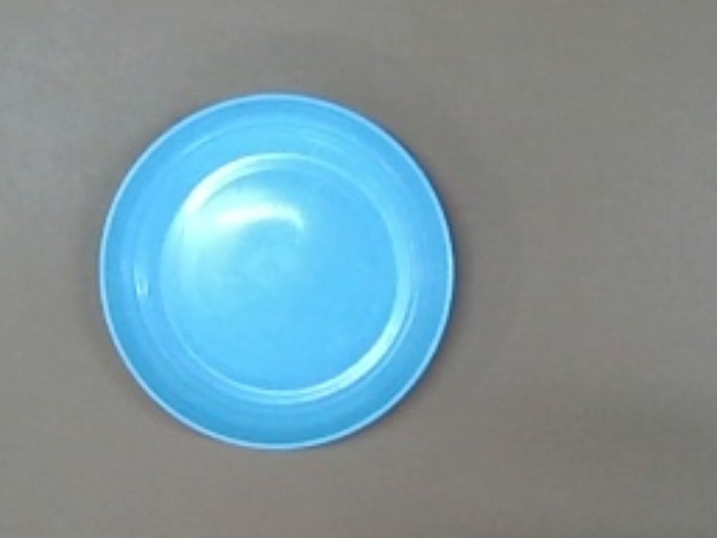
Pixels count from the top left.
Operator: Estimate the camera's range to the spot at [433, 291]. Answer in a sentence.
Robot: The spot at [433, 291] lies at roughly 617 millimetres from the camera.
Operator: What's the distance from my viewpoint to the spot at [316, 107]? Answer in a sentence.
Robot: From the viewpoint of this photo, the spot at [316, 107] is 609 millimetres away.
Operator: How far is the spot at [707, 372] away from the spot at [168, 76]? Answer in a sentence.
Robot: The Euclidean distance from the spot at [707, 372] to the spot at [168, 76] measures 357 millimetres.
